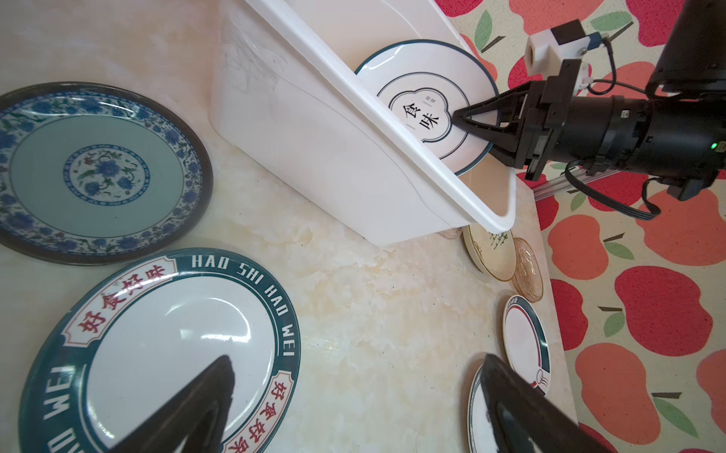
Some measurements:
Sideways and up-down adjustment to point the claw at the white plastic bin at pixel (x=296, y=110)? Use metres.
left by 0.048 metres; up by 0.070 metres

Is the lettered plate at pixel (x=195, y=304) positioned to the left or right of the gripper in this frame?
left

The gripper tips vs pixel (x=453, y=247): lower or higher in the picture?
lower

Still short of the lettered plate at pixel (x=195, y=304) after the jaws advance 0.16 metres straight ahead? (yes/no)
no

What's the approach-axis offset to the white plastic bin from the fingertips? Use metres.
0.167 metres

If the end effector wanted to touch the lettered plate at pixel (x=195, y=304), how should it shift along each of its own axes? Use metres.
left by 0.144 metres; down by 0.077 metres; forward by 0.113 metres

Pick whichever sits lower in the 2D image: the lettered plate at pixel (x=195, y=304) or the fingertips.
the fingertips

